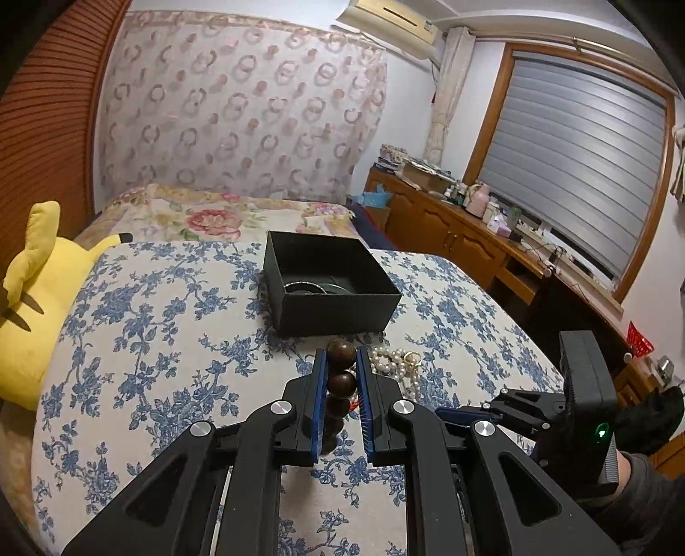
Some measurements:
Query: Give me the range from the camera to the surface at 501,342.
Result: The camera is separated from the surface at 501,342 by 36.5 centimeters.
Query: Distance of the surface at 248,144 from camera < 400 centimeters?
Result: Yes
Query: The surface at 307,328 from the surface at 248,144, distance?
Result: The distance from the surface at 307,328 to the surface at 248,144 is 199.7 centimeters.
